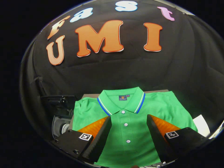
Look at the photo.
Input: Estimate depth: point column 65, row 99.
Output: roughly 15.1 in
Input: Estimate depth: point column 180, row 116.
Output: roughly 4.7 in
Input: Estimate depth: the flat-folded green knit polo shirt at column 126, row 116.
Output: roughly 6.9 in
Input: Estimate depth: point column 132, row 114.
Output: roughly 7.0 in
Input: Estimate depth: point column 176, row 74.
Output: roughly 22.2 in
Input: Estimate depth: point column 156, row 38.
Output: roughly 16.6 in
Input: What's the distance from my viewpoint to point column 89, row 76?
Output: roughly 26.7 in
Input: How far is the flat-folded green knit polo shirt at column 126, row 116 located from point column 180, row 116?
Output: roughly 6.1 in
